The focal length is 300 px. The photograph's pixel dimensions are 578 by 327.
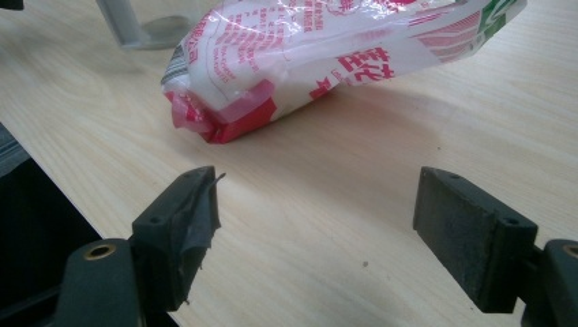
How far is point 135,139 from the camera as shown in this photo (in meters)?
0.206

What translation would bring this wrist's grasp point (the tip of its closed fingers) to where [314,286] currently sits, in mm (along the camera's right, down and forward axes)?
(3, 50, 22)

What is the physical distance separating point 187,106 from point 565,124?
23.3cm

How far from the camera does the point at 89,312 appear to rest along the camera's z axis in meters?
0.049

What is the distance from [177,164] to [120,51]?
175mm

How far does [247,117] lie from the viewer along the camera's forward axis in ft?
0.580

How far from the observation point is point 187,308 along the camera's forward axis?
0.435ft

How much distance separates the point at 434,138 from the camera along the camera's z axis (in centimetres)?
18.6

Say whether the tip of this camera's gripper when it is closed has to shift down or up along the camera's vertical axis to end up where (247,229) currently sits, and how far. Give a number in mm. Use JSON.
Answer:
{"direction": "down", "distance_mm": 28}

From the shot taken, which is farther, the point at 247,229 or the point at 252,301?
the point at 247,229

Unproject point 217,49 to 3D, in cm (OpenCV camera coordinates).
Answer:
(-3.9, -6.2, 16.1)

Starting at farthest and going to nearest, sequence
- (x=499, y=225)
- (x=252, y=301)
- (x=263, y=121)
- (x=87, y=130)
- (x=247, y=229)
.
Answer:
(x=87, y=130) → (x=263, y=121) → (x=247, y=229) → (x=252, y=301) → (x=499, y=225)

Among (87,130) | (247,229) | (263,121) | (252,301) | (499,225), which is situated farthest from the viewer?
(87,130)

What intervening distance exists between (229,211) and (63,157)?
131 millimetres

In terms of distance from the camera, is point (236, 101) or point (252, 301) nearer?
point (252, 301)

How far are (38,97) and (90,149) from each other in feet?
0.322

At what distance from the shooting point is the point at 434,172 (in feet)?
0.295

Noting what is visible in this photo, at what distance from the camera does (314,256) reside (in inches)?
5.65

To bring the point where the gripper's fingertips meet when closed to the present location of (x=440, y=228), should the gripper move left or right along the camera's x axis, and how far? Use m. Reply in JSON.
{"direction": "right", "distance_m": 0.035}

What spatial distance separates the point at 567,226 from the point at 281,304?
0.143m

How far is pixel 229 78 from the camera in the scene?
0.158 meters

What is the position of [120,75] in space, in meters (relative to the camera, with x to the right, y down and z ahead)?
(-0.148, -0.077, 0.259)

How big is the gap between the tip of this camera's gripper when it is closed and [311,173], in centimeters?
6.3

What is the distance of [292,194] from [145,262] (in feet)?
0.352

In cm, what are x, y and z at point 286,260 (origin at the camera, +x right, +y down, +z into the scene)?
(-0.1, 4.7, 14.3)

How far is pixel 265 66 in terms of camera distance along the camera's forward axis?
0.511 ft
